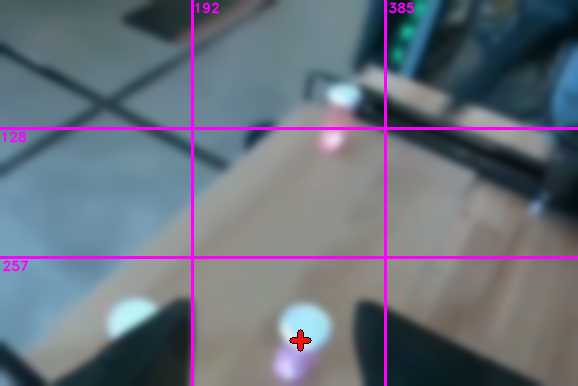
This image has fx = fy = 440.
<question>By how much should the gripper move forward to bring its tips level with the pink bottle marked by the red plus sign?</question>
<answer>4.5 inches</answer>
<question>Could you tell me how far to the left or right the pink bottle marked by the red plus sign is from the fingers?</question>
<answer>right: 0.9 inches</answer>
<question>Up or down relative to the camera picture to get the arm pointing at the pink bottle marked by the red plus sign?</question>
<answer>down</answer>
